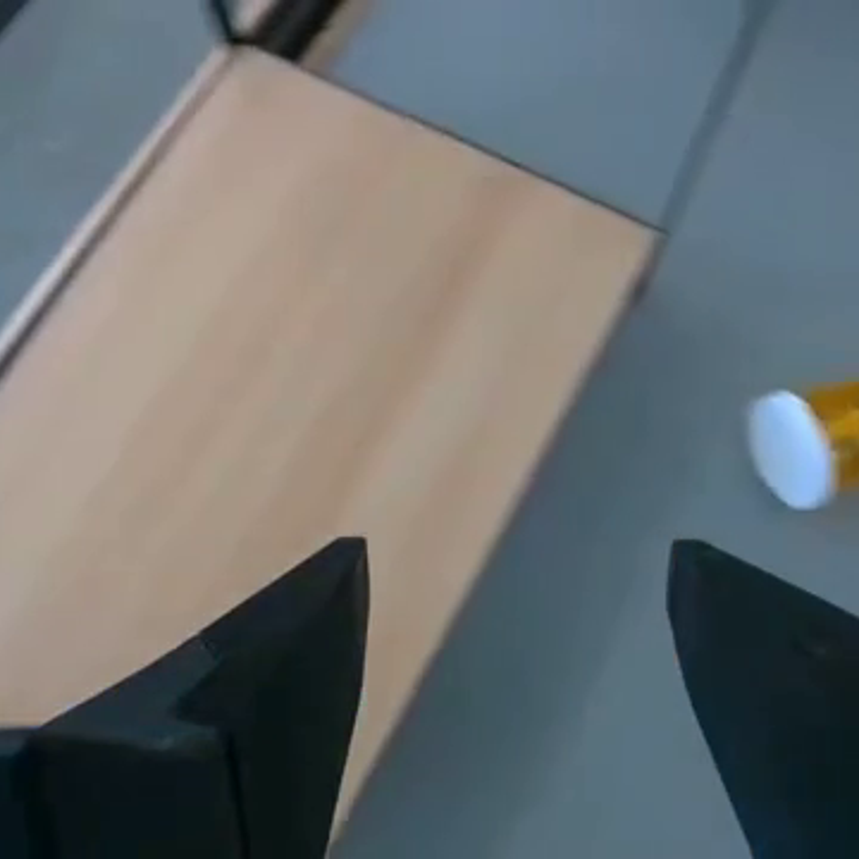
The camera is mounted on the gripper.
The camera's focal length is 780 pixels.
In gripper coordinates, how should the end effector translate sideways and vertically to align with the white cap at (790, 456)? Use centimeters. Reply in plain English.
In the tool frame, pointing the fingers straight at the white cap at (790, 456) calls for a shift of 11.7 cm to the right and 5.0 cm down.
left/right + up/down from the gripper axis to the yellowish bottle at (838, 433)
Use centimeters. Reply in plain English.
To center the yellowish bottle at (838, 433) on the tool axis, the gripper moves 13.1 cm to the right and 4.0 cm down.
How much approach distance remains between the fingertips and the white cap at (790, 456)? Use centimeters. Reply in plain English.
The forward distance from the fingertips along the gripper's axis to the white cap at (790, 456) is 17.3 cm.
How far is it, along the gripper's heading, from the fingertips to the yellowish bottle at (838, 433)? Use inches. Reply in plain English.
The fingertips would draw level with the yellowish bottle at (838, 433) after a forward move of 6.7 in.
